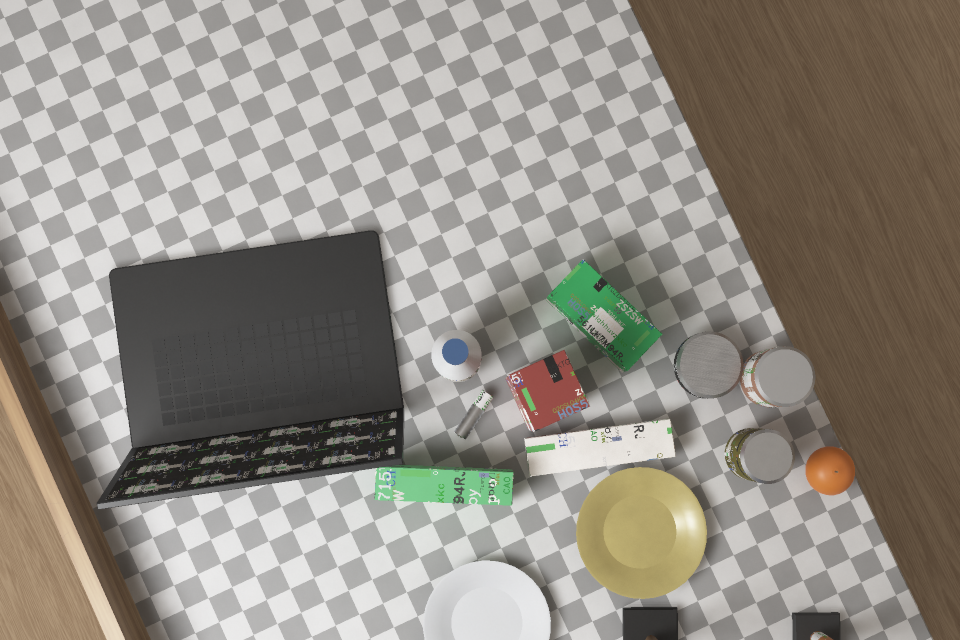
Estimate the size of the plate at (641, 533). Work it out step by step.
Actual size ≈ 16.5 cm
Opposite edges: (595, 486), (687, 579)
Size in the image = sqrt((687 - 595)^2 + (579 - 486)^2) = 131 px
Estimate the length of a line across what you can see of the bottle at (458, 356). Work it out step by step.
Actual size ≈ 5.8 cm
Opposite edges: (431, 356), (480, 356)
Size in the image = 480 - 431 = 49 px
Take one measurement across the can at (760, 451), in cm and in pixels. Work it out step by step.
Actual size ≈ 6.3 cm
Opposite edges: (760, 429), (760, 482)
Size in the image = 482 - 429 = 53 px
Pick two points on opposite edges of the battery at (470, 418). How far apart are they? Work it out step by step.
Actual size ≈ 6.5 cm
Opposite edges: (459, 436), (487, 394)
Size in the image = sqrt((487 - 459)^2 + (436 - 394)^2) = 50 px
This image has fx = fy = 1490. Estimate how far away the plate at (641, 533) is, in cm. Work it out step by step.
Distance from the camera = focal length * actual size / size in the image = 1490 * 16.5 / 131 = 187.7 cm
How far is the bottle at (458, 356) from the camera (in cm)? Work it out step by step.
Distance from the camera = focal length * actual size / size in the image = 1490 * 5.8 / 49 = 176.4 cm
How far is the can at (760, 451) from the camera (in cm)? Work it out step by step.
Distance from the camera = focal length * actual size / size in the image = 1490 * 6.3 / 53 = 177.1 cm
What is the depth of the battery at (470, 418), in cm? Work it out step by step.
Distance from the camera = focal length * actual size / size in the image = 1490 * 6.5 / 50 = 193.7 cm
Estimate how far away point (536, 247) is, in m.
1.93
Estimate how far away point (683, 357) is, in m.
1.88
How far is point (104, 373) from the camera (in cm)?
191.5
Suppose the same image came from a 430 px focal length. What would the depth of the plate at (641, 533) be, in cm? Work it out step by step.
Distance from the camera = focal length * actual size / size in the image = 430 * 16.5 / 131 = 54.2 cm
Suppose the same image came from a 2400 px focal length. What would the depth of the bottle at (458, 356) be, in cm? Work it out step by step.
Distance from the camera = focal length * actual size / size in the image = 2400 * 5.8 / 49 = 284.1 cm
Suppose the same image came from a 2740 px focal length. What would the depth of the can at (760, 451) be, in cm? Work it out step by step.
Distance from the camera = focal length * actual size / size in the image = 2740 * 6.3 / 53 = 325.7 cm
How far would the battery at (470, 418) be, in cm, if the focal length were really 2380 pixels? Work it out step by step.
Distance from the camera = focal length * actual size / size in the image = 2380 * 6.5 / 50 = 309.4 cm
